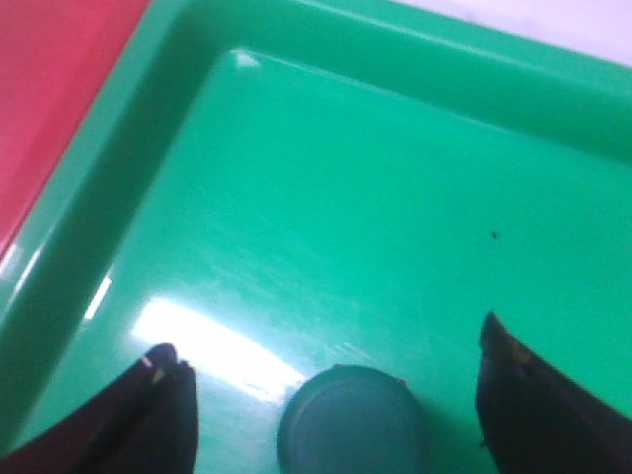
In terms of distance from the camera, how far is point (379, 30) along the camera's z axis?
0.726 ft

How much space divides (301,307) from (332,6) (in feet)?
0.41

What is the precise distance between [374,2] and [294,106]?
0.06 metres

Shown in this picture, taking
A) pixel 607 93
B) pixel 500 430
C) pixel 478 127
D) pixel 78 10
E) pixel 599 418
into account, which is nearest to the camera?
pixel 599 418

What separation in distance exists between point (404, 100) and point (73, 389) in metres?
0.18

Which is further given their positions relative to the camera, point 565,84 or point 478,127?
point 478,127

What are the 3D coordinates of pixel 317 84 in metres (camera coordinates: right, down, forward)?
(0.001, -0.069, 0.248)

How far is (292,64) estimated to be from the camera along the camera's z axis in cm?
25.1

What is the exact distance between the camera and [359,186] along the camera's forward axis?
0.23 meters

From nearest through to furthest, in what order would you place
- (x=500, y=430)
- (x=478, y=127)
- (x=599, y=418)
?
(x=599, y=418) → (x=500, y=430) → (x=478, y=127)

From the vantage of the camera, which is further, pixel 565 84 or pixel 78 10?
pixel 78 10

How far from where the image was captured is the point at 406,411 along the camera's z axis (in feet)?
0.43

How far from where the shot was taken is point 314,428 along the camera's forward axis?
0.13 m

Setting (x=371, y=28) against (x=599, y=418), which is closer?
(x=599, y=418)

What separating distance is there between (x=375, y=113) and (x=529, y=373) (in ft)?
0.55

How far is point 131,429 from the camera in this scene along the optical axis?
0.09m

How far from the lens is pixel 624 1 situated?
249mm

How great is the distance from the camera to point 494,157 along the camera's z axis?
9.06 inches

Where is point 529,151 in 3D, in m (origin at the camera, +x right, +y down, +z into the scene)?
(0.090, -0.036, 0.230)

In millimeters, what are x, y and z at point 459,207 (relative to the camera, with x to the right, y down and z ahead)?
(60, -12, 225)

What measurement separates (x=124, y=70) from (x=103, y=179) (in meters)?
0.05

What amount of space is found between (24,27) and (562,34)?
256 millimetres

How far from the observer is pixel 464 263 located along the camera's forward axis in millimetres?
218
